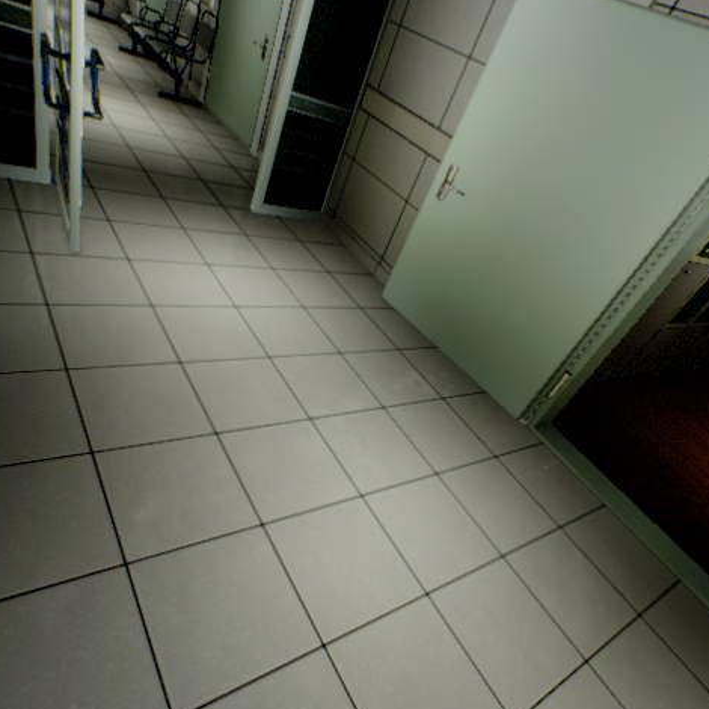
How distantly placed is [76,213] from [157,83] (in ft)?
16.4

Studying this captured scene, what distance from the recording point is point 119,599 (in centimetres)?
141

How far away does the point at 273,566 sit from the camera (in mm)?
1687

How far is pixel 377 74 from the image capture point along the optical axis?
163 inches

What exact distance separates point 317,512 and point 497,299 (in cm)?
187

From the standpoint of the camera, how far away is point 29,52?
9.84 ft

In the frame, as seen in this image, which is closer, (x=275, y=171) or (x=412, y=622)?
(x=412, y=622)

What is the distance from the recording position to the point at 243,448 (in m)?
2.10

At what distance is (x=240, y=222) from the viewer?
13.4ft

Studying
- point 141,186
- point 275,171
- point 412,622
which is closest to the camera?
point 412,622

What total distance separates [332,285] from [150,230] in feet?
4.38

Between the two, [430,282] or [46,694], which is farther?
[430,282]

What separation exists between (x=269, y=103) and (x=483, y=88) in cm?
308

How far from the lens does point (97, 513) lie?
5.28ft

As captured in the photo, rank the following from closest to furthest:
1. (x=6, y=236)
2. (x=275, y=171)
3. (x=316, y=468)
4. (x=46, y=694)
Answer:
1. (x=46, y=694)
2. (x=316, y=468)
3. (x=6, y=236)
4. (x=275, y=171)

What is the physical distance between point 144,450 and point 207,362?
68cm

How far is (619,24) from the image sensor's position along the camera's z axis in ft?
8.36

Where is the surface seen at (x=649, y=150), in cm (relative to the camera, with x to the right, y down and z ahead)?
(142, -97, 248)

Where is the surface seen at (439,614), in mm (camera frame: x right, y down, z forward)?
(330, 1010, 1773)

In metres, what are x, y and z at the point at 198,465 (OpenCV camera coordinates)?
(-0.64, 0.46, 1.94)

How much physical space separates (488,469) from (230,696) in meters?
1.76

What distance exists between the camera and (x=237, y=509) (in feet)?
6.01

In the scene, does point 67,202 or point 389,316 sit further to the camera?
point 389,316
